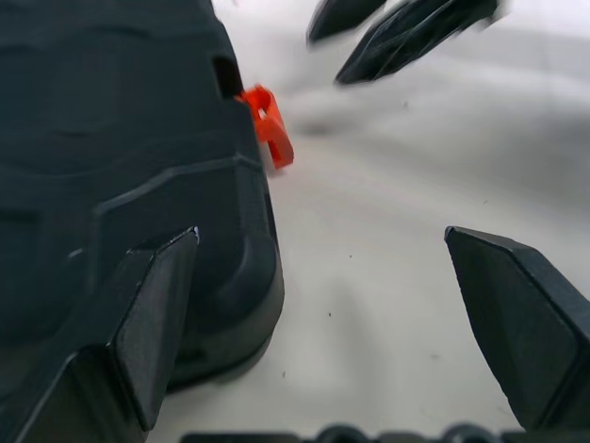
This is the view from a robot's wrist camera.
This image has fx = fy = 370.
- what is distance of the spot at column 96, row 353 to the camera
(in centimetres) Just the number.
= 5.8
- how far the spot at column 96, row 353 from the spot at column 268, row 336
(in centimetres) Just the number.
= 10.4
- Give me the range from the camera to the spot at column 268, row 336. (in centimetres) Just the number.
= 15.6
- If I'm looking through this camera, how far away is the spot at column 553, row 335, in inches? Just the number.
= 2.5
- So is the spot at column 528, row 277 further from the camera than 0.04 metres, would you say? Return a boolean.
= true
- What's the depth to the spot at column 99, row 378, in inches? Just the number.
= 2.4
